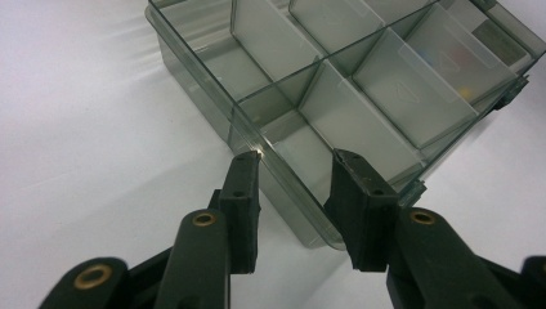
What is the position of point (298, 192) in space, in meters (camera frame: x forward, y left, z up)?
(0.089, -0.008, -0.012)

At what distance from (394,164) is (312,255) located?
0.183 ft

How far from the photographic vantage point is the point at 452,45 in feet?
0.545

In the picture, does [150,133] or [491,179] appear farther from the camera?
[491,179]

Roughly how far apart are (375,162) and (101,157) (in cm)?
12.7

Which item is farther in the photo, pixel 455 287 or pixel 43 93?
pixel 43 93

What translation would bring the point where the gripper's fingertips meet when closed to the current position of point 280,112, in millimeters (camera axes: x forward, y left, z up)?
(35, 6, 30)

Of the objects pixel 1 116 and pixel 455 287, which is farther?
pixel 1 116

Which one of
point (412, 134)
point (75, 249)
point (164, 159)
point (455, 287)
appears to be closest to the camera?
point (455, 287)

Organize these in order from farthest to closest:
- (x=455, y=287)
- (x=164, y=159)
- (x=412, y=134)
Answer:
(x=412, y=134) > (x=164, y=159) > (x=455, y=287)

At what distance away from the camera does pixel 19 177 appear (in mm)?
115

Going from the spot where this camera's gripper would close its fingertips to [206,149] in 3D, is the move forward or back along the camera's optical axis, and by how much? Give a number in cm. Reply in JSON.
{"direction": "forward", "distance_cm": 2.6}

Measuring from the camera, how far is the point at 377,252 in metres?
0.070

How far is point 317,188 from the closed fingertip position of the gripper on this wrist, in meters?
0.034

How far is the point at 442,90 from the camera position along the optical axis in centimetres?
13.8

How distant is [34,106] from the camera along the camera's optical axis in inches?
5.09

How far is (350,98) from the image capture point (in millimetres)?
125

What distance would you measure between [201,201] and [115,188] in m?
0.038

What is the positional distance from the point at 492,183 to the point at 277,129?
0.456ft

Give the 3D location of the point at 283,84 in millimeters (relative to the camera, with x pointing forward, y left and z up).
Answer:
(119, -5, 30)

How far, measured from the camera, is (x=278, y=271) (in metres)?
0.123

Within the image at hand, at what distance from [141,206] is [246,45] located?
0.351ft

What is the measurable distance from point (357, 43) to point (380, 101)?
4.7cm

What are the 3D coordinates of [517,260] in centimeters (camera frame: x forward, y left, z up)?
(15.2, -13.4, -5.8)

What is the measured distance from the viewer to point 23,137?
122mm

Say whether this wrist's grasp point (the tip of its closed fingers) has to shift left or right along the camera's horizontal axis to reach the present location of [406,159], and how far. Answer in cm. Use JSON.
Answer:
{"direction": "right", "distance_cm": 4.6}

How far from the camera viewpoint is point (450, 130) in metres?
0.145
